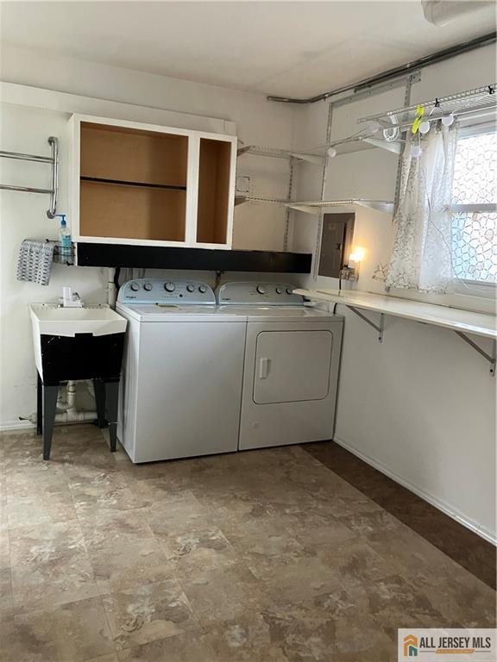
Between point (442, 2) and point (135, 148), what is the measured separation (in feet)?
7.12

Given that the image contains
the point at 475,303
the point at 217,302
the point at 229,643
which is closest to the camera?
the point at 229,643

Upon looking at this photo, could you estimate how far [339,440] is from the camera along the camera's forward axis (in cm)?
363

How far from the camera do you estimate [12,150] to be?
3.22m

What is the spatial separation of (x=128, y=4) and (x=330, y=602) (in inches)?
104

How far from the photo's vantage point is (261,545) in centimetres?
239

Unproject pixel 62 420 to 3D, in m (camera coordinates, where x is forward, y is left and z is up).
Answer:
(3.57, 1.24, -0.59)

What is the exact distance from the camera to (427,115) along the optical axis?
263cm

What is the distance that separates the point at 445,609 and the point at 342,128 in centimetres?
283

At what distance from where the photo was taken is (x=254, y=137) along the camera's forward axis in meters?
3.84

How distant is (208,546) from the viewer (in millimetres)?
2354

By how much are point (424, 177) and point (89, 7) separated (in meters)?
1.76

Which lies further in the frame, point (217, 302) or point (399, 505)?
point (217, 302)

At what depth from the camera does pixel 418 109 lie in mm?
2436

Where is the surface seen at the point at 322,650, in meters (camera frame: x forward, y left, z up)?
(1.79, -0.25, -1.07)

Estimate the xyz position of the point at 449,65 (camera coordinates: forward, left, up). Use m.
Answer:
(2.71, -1.01, 1.34)

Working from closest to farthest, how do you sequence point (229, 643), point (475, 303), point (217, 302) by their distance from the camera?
point (229, 643), point (475, 303), point (217, 302)

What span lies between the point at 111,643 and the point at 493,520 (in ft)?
5.78

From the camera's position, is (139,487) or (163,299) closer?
(139,487)

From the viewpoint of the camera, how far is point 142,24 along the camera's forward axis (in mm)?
2613

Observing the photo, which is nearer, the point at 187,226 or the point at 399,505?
the point at 399,505

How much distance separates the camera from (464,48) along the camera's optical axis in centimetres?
259

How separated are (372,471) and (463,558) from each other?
0.90m
